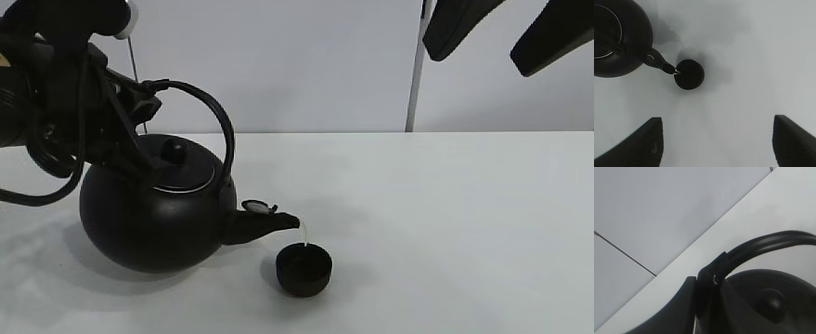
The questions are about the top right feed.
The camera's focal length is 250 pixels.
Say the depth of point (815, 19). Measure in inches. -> about 13.0 inches
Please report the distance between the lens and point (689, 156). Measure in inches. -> about 14.0 inches
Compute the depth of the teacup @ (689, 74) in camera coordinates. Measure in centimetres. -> about 34.6 centimetres
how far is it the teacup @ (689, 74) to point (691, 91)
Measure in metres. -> about 0.027 metres
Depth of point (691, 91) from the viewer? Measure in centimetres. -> about 36.1 centimetres
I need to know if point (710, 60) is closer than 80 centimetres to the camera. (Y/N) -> Y
